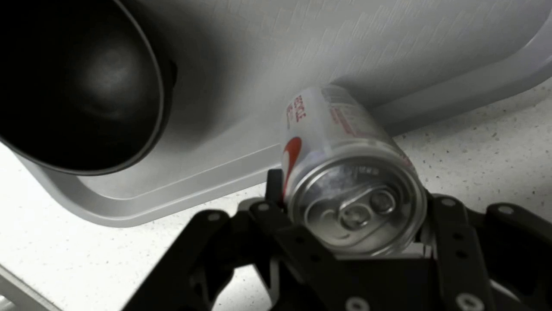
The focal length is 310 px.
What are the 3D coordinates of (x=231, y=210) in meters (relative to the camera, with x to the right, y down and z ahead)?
(-0.043, 0.053, 0.285)

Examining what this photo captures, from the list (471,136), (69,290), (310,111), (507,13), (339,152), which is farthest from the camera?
(69,290)

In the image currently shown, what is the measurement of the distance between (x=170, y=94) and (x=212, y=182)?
0.098 meters

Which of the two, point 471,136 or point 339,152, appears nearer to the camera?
point 339,152

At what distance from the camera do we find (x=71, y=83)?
21.7 centimetres

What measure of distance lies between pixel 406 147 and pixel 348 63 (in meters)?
0.083

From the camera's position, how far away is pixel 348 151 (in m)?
0.127

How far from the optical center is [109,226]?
10.93 inches

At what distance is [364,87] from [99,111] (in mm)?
192

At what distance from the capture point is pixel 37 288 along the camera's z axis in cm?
34.8

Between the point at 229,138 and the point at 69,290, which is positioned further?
the point at 69,290

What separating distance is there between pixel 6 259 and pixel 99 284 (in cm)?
9.8

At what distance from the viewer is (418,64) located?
0.216m

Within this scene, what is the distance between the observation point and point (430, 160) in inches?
9.89

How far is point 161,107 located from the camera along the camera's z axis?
17.1cm

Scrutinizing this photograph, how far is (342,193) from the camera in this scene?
131 millimetres

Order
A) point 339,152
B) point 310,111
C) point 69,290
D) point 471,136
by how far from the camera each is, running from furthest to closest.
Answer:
point 69,290 > point 471,136 > point 310,111 > point 339,152

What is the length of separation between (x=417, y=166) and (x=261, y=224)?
0.187 m

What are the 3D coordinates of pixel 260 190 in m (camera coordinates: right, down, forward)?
(-0.016, 0.034, 0.274)

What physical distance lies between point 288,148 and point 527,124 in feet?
0.638

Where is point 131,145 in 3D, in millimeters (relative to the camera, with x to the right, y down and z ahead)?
(-96, -4, 204)

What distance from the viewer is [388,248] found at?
13.7cm

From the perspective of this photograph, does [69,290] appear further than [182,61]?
Yes
